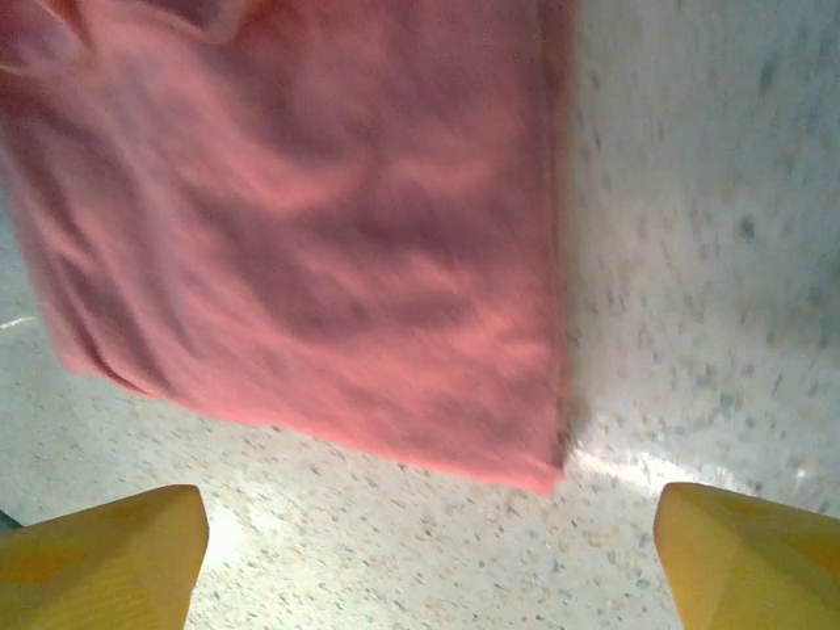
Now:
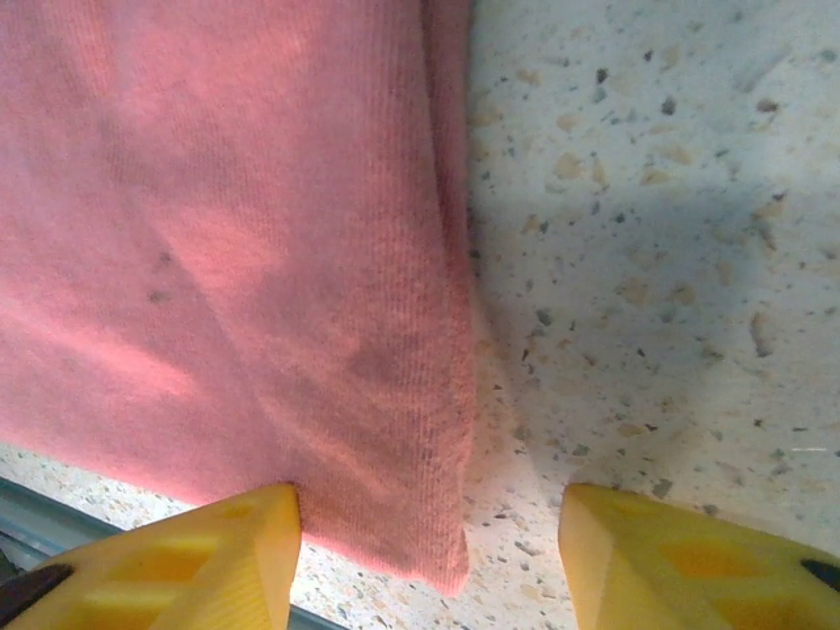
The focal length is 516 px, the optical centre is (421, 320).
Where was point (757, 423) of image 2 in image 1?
out of view
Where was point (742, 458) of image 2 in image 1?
out of view
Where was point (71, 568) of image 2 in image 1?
on the gripper
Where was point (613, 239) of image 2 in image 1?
out of view
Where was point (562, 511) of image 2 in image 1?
moved
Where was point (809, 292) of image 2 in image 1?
out of view
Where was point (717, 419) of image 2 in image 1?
out of view
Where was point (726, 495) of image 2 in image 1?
out of view
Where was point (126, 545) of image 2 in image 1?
on the gripper
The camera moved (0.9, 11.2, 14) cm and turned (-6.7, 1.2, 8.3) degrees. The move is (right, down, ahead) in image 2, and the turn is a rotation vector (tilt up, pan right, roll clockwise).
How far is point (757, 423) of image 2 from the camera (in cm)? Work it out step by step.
Match in image 1: out of view, so can't triangulate
Estimated depth ≈ 6.9 cm
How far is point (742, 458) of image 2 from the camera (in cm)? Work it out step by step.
Match in image 1: out of view, so can't triangulate
Estimated depth ≈ 7.2 cm
